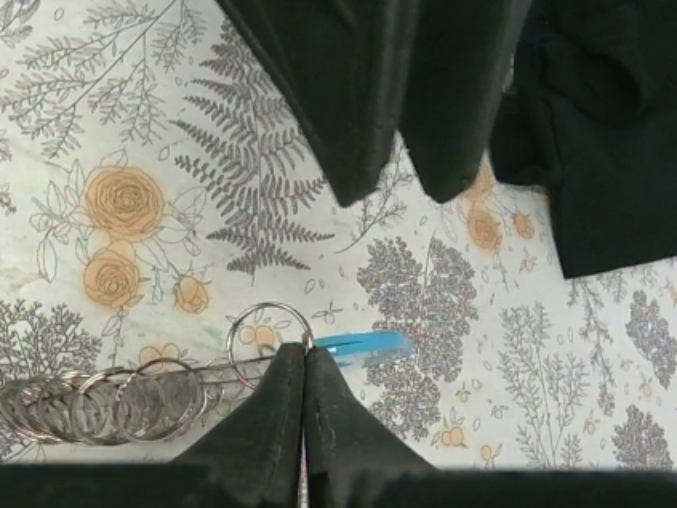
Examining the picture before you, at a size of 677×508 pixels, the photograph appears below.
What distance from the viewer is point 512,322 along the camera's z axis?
0.415 metres

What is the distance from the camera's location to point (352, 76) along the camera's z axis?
0.127 metres

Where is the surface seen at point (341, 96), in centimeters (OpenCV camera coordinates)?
(0.1, -3.2, 13.0)

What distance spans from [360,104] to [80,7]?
0.264 m

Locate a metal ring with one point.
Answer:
(268,334)

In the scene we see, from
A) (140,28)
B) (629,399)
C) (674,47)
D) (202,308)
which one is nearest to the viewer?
(202,308)

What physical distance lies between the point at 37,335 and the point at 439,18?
215mm

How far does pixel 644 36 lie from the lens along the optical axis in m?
0.523

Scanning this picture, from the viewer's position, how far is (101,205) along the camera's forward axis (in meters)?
0.301

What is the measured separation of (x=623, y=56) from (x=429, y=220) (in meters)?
0.227

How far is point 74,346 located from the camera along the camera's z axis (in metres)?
0.274

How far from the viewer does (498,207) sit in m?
0.441

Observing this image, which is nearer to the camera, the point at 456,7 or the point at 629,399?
the point at 456,7

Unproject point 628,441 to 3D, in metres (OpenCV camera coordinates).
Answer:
(0.201, 0.130, 0.437)

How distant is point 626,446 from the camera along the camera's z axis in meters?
0.434

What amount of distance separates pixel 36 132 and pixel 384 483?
309 millimetres

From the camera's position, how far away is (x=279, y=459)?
8.1 cm

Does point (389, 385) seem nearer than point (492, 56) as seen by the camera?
No
